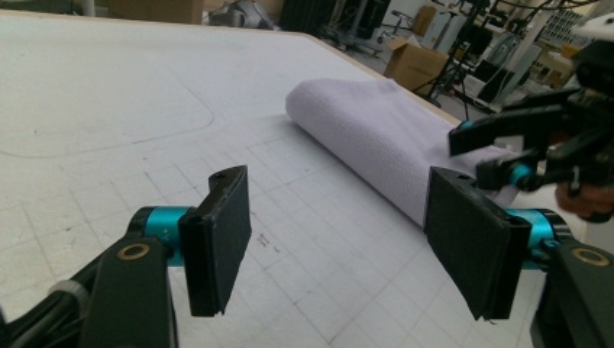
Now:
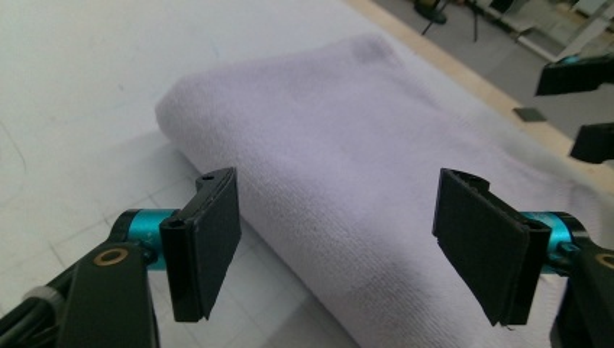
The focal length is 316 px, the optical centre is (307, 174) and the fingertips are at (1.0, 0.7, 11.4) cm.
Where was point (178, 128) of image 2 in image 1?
[301, 103]
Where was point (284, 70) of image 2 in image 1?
[347, 85]
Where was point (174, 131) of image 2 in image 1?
[297, 105]
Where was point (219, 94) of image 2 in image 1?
[321, 88]
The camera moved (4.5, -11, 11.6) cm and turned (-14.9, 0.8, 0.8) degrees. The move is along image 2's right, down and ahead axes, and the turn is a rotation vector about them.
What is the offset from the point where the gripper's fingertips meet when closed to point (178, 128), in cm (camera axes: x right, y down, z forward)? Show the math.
Match in image 1: (301, 103)
Lens distortion: small
Without the rotation = (301, 103) rotated by (14.9, -0.8, -0.8) degrees = (294, 9)
Shift in y = 9 - 128 = -119 px
Pixels from centre = 9 - 174 = -165 px
Depth = (focal length × move down - pixels from centre × move ahead) / shift = (316 × (-11) - (-165) × 11.6) / (-119) = (-3476 - (-1914)) / (-119) = -1562 / (-119) = 13.1 cm
Right of the camera = (x - centre x) × depth / focal length = (178 - 307) × 13.1 / 316 = -5.3 cm
Down from the camera = (y - centre y) × depth / focal length = (128 - 174) × 13.1 / 316 = -1.9 cm
Offset = (right, down, depth) - fingertips = (-5.3, -1.9, 13.1) - (1.0, 0.7, 11.4) = (-6.3, -2.6, 1.7) cm
Between the fingers? no
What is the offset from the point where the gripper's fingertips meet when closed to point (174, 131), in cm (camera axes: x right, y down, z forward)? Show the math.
Match in image 1: (297, 105)
Lens distortion: small
Without the rotation = (297, 105) rotated by (14.9, -0.8, -0.8) degrees = (290, 12)
Shift in y = 12 - 131 = -119 px
Pixels from centre = 12 - 174 = -162 px
Depth = (focal length × move down - pixels from centre × move ahead) / shift = (316 × (-11) - (-162) × 11.6) / (-119) = (-3476 - (-1879.2)) / (-119) = -1596.8 / (-119) = 13.4 cm
Right of the camera = (x - centre x) × depth / focal length = (174 - 307) × 13.4 / 316 = -5.6 cm
Down from the camera = (y - centre y) × depth / focal length = (131 - 174) × 13.4 / 316 = -1.8 cm
Offset = (right, down, depth) - fingertips = (-5.6, -1.8, 13.4) - (1.0, 0.7, 11.4) = (-6.6, -2.5, 2.0) cm
Between the fingers? no
